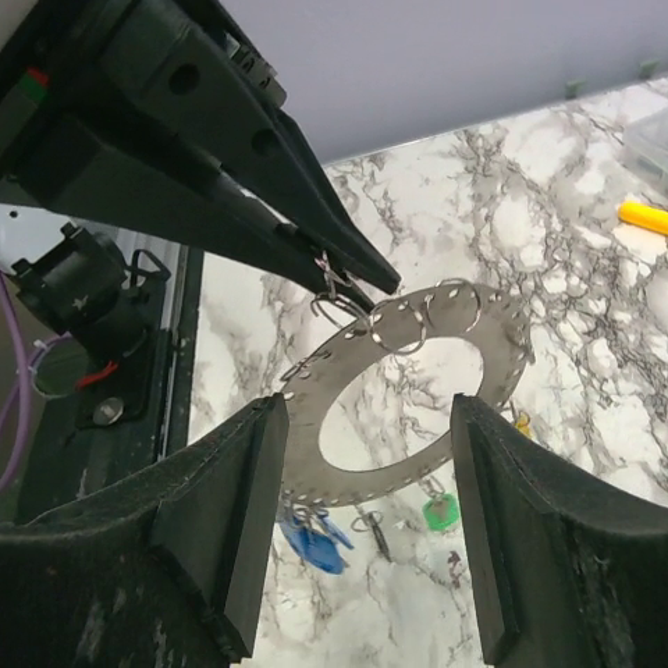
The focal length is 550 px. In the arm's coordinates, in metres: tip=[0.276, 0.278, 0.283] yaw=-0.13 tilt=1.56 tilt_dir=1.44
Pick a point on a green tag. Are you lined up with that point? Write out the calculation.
Green tag: pixel (441, 511)
Going straight down, the gripper lands at: (449, 626)
Error right in the picture ≈ 0.001 m
Error up in the picture ≈ 0.077 m
Picture right, in the arm's axes = (cos(yaw), sin(yaw)) = (cos(-0.13), sin(-0.13)) = (0.992, -0.130)
Picture up, in the arm's axes = (-sin(yaw), cos(yaw)) = (0.130, 0.992)
Move = error right × picture right + error up × picture up = 0.001 × (0.992, -0.130) + 0.077 × (0.130, 0.992) = (0.011, 0.076) m
New position = tip + move = (0.276, 0.278) + (0.011, 0.076) = (0.287, 0.354) m
Length of the move = √(0.011² + 0.076²) = 0.077 m
Lined up (within 0.02 m)? 0.077 ≥ 0.02, so no
